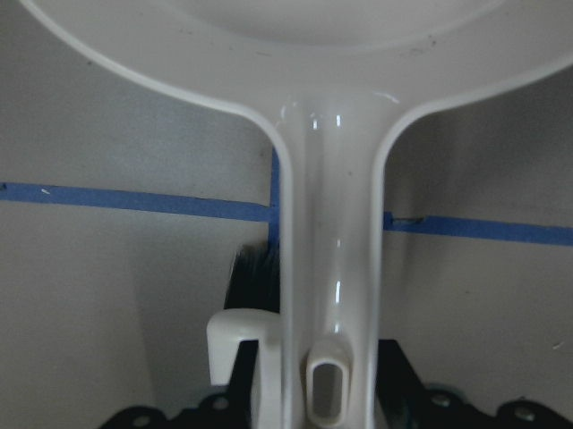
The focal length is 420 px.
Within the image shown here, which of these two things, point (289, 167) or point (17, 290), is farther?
point (17, 290)

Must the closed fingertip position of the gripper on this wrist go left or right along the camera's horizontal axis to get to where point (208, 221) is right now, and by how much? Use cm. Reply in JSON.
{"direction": "left", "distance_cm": 5.2}

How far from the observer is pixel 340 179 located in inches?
4.77

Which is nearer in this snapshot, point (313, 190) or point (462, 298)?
point (313, 190)

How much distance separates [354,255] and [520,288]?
13.4cm

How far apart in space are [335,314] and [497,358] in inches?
6.05

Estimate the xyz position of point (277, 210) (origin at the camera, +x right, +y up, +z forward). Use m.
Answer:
(-0.005, 0.003, 0.201)

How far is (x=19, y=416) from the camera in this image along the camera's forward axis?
28.3 cm

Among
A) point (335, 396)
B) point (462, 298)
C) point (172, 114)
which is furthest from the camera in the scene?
point (462, 298)

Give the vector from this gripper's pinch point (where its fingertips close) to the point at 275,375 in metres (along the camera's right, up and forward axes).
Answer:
(-0.017, -0.007, 0.008)

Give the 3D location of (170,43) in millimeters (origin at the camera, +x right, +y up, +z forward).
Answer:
(-39, 57, 138)

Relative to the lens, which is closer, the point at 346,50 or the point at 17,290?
the point at 346,50

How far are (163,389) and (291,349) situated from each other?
17.0cm

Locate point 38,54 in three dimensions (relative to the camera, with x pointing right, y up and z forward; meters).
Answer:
(-0.106, 0.069, 0.176)

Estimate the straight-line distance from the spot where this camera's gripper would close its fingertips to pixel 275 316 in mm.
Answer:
26

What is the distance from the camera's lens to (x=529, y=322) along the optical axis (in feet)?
0.723

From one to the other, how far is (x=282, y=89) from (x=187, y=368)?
18.6 cm

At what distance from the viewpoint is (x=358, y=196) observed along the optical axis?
122 mm

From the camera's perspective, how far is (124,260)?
8.65 inches

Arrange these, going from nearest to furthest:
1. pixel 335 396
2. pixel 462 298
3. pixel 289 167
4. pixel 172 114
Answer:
pixel 289 167
pixel 335 396
pixel 172 114
pixel 462 298

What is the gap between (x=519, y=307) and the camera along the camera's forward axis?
0.216m

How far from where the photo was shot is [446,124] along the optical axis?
0.178 meters

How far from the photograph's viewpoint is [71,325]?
0.243 meters

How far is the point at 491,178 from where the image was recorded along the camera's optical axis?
18.7 centimetres

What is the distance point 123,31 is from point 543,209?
0.189 metres

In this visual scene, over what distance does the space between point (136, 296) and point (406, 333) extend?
0.151m

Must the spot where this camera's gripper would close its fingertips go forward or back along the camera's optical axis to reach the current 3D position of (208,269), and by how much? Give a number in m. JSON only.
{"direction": "forward", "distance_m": 0.058}
